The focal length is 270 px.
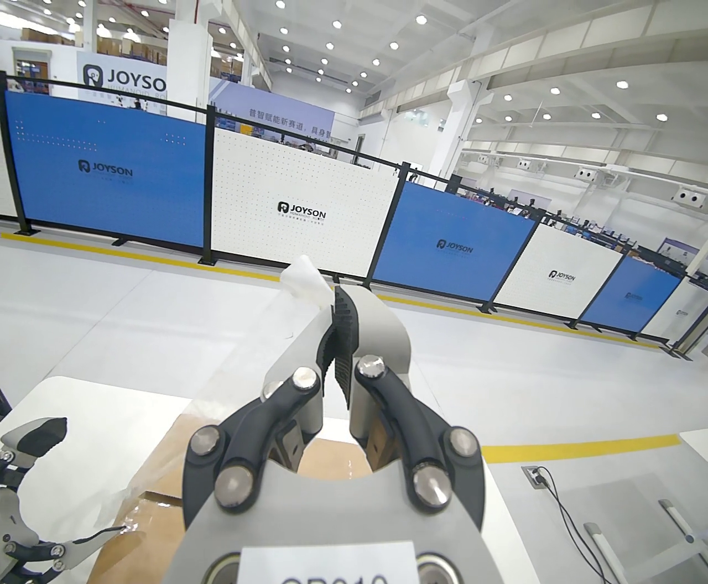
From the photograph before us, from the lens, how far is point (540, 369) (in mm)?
2167

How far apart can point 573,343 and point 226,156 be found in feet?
12.336

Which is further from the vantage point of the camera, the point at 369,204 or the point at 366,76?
the point at 366,76

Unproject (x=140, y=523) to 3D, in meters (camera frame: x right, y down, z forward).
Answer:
(-0.222, 0.240, 0.279)

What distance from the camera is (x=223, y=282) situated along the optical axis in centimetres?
205.6

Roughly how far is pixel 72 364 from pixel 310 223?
5.483 feet

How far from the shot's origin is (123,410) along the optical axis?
0.538m

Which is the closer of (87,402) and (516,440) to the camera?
(87,402)

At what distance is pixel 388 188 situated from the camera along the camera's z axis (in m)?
2.142

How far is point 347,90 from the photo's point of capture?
8543 millimetres

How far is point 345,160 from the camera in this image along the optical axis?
2067 mm

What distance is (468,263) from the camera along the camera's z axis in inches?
101.87

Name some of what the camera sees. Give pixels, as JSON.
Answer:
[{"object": "tape", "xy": [302, 278]}]

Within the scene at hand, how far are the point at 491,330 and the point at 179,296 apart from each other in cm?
262.8

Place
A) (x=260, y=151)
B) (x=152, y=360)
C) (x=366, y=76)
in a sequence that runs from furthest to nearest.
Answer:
(x=366, y=76), (x=260, y=151), (x=152, y=360)

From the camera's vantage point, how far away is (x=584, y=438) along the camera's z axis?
1.623 meters

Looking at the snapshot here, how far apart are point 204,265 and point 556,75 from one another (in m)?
8.134

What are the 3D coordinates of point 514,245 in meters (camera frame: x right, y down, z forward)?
(1.635, -0.522, 2.524)
